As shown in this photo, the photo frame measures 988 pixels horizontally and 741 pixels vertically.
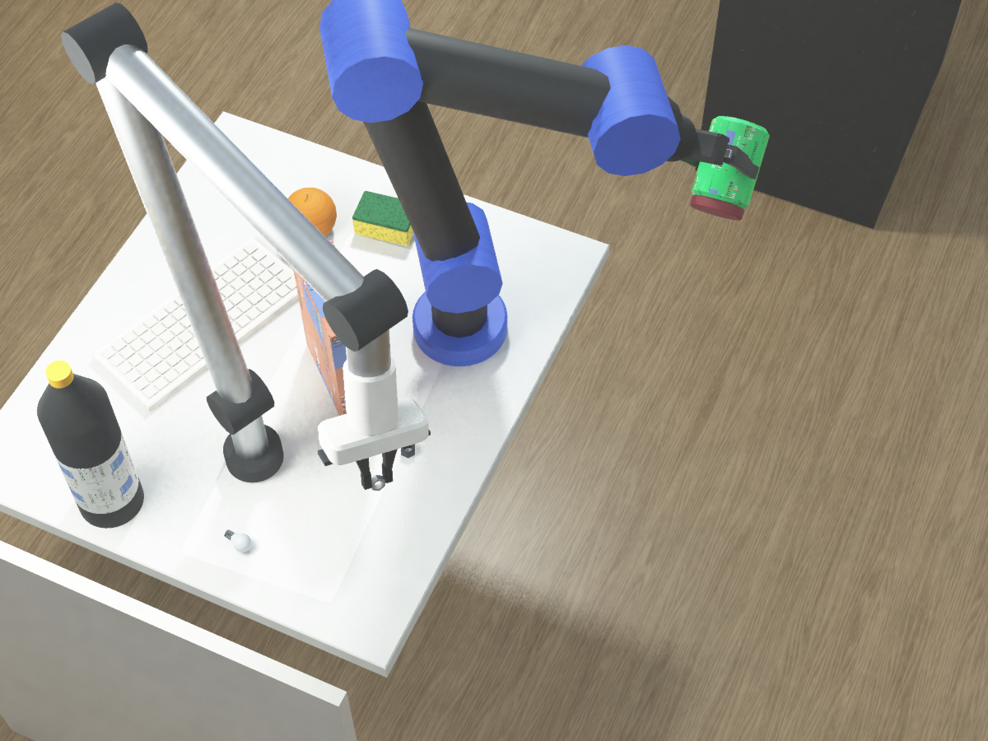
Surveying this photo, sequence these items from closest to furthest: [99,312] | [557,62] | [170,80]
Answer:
[170,80], [557,62], [99,312]

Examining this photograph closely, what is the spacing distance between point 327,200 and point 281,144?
7.94 inches

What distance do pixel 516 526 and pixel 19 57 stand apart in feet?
5.266

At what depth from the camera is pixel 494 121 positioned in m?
3.414

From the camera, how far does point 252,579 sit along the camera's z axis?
2.095 metres

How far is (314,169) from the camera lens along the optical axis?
249.4cm

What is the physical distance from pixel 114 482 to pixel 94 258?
4.093 ft

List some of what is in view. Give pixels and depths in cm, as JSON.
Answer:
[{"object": "sponge", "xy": [382, 219], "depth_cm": 238.4}, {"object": "jar", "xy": [725, 179], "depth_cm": 209.9}]

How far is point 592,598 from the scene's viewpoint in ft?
9.122

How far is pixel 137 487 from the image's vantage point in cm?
212.9

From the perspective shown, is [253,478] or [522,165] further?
[522,165]

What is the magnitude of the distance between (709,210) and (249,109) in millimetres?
1582

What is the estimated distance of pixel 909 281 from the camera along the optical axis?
3.165 m

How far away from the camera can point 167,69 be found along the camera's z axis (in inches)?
138.06

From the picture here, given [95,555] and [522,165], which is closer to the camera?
[95,555]

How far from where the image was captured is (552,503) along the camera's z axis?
9.474ft

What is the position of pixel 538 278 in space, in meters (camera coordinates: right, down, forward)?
(0.065, -0.136, 2.370)

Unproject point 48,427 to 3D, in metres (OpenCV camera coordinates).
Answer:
(-0.543, 0.070, 1.948)
